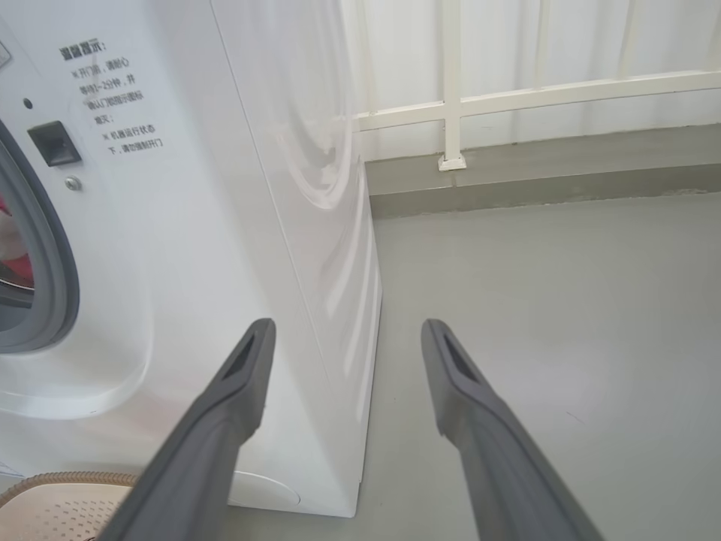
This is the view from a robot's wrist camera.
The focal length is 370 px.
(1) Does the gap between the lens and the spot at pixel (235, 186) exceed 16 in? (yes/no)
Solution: no
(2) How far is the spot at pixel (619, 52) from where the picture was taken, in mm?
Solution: 983
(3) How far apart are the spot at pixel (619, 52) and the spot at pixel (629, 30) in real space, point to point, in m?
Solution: 0.068
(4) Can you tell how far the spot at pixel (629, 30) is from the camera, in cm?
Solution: 92.0
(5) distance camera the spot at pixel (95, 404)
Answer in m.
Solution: 0.340
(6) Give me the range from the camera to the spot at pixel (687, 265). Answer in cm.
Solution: 76.6
